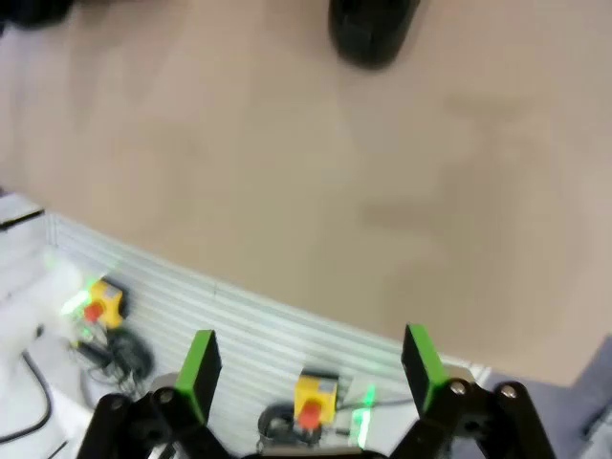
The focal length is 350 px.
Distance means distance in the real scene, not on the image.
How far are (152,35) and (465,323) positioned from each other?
53.2 centimetres

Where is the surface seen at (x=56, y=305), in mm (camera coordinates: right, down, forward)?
(-557, 155, 632)

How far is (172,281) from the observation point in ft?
2.14

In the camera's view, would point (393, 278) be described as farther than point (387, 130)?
Yes

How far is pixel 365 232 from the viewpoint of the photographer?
378 mm

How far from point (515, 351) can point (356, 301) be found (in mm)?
225

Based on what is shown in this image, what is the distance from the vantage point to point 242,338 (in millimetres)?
650

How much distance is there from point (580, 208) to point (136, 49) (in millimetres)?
579

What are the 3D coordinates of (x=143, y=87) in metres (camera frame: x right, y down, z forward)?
(-0.209, -0.193, 0.391)

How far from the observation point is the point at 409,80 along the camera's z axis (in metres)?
0.32

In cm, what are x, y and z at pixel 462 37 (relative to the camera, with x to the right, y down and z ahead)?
(15.8, -19.9, 28.5)

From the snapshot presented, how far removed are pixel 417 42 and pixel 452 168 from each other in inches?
5.31

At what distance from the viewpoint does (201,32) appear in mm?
351

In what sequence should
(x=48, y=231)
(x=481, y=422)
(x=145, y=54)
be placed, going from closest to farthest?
(x=481, y=422) → (x=145, y=54) → (x=48, y=231)

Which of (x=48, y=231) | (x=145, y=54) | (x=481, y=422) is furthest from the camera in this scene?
(x=48, y=231)

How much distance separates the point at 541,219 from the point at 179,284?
24.18 inches

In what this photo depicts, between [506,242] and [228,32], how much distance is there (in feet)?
1.28

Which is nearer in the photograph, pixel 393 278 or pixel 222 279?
pixel 393 278

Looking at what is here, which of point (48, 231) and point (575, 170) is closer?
point (575, 170)

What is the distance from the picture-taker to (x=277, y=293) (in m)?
0.44

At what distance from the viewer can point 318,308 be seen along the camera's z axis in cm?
42.9

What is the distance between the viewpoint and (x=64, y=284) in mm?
670

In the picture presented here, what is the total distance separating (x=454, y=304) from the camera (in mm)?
377
